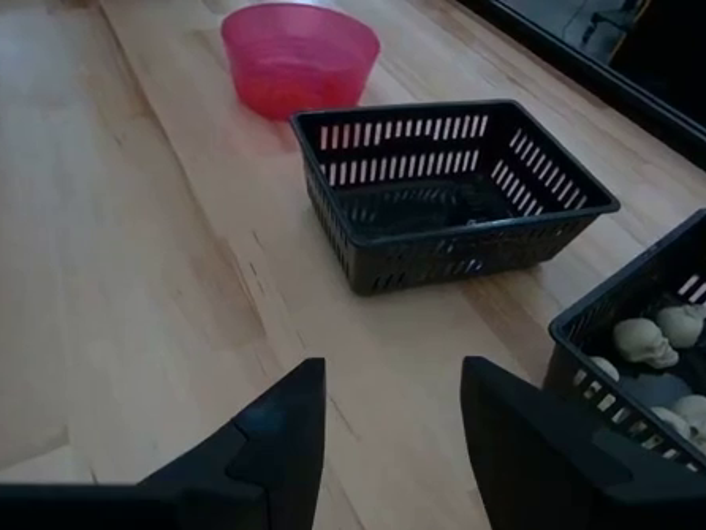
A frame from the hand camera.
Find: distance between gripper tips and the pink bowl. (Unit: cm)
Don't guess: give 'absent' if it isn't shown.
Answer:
38.7 cm.
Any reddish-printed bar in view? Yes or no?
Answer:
No.
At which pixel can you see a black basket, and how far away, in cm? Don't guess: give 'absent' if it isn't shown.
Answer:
(x=448, y=190), 34.5 cm
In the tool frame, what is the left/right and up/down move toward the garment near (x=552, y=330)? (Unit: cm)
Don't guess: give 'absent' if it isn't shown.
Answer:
absent
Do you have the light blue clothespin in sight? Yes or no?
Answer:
No.
